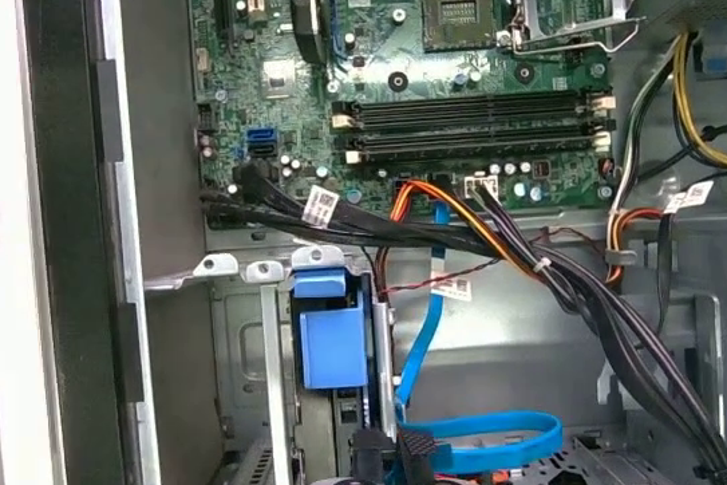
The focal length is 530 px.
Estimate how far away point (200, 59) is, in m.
0.312
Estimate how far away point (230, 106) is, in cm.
31.5
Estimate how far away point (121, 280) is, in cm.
16.7
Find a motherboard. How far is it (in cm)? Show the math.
Location: (360, 68)
Edges: (193, 67), (607, 67)
Apparent size = 607 - 193 = 414 px
True size ≈ 24.4 cm
Distance = focal length × true size / apparent size = 530 × 24.4 / 414 = 31.2 cm
